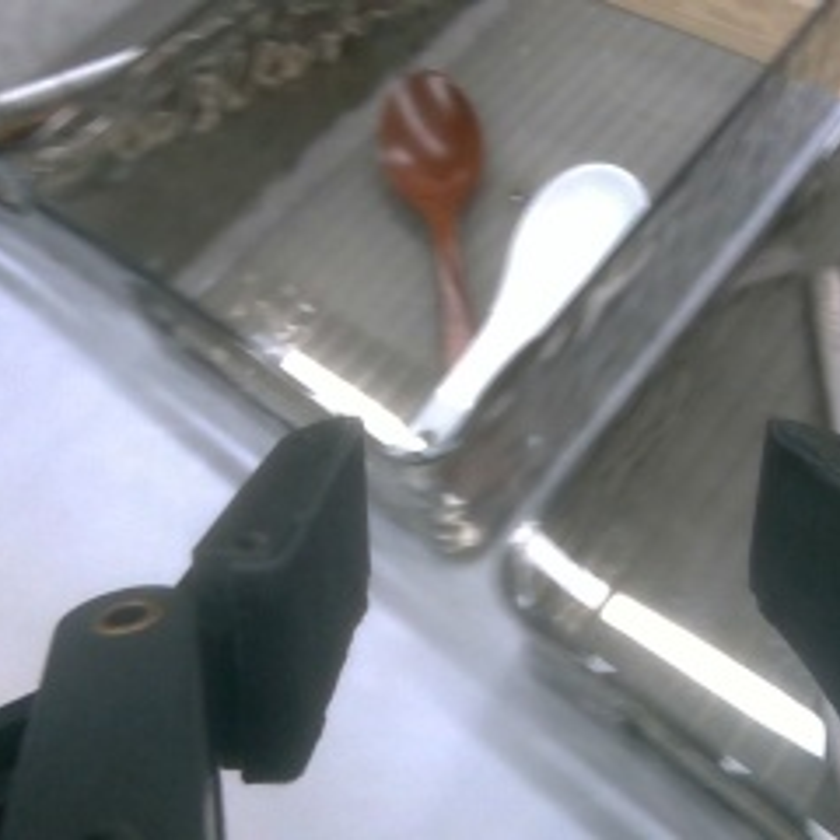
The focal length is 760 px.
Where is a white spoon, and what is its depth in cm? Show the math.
Location: (589, 204)
Edges: (431, 393), (617, 170)
Apparent size = √((617 - 431)² + (393 - 170)²) = 290 px
Actual size ≈ 10.0 cm
Distance = focal length · actual size / apparent size = 760 · 10.0 / 290 = 26.2 cm
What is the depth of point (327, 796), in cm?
20.4
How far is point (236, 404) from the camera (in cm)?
26.4
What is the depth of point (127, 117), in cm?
23.2
